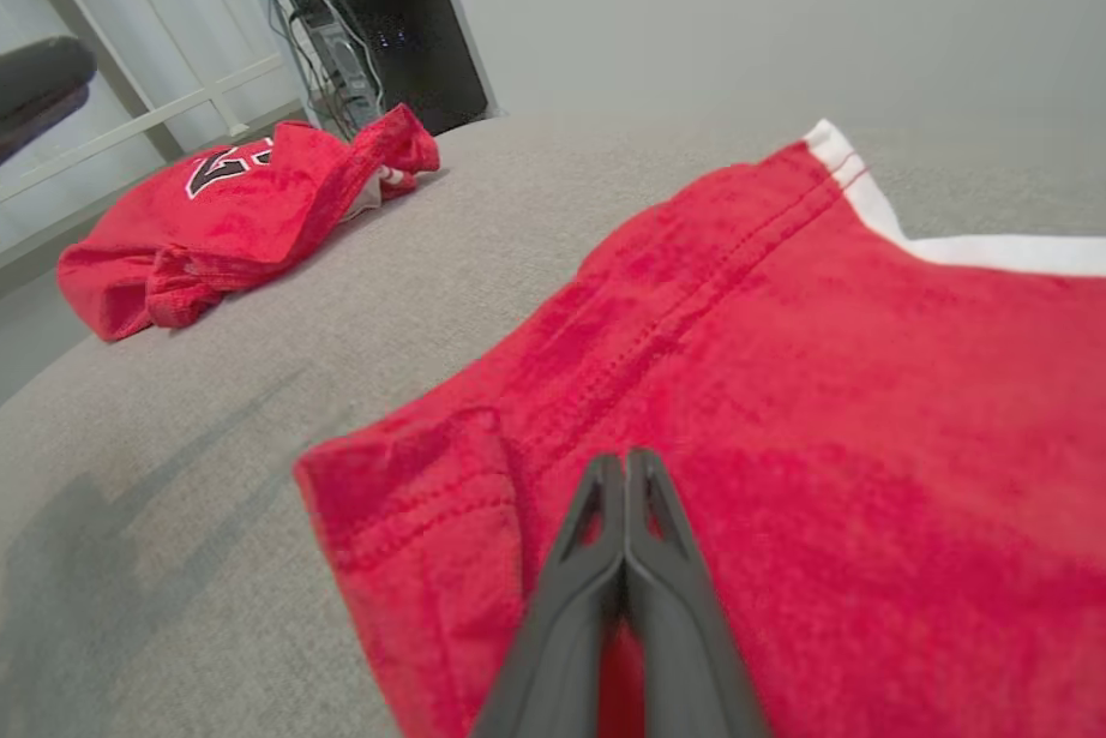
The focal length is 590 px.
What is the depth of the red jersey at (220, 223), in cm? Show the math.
True span ≈ 23.1 cm
Opposite edges: (70, 305), (416, 118)
Span in pixels = √((416 − 70)² + (305 − 118)²) = 393 px
Depth = focal length × true span ÷ span in pixels = 590 × 23.1 ÷ 393 = 34.7 cm
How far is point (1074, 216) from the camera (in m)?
0.182
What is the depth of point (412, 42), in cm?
140.1
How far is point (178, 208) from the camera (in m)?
0.369
